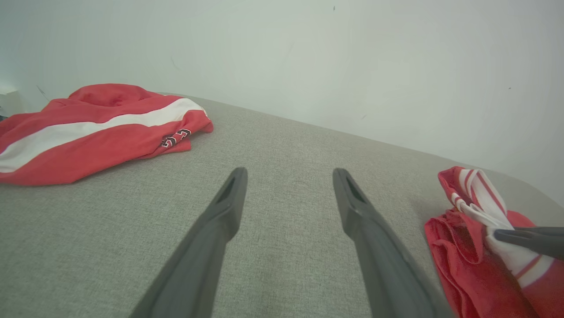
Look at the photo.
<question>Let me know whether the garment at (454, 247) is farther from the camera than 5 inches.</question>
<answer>Yes.</answer>
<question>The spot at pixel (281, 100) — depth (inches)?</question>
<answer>About 26 inches.</answer>
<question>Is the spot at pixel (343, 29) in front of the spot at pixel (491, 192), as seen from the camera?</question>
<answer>No.</answer>
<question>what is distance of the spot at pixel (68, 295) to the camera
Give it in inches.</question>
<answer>About 6 inches.</answer>
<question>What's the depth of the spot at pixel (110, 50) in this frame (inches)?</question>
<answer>About 24 inches.</answer>
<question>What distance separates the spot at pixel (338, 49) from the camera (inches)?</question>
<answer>About 23 inches.</answer>
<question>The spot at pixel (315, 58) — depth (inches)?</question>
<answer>About 23 inches.</answer>
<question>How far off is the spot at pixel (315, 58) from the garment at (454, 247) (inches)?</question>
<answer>About 21 inches.</answer>
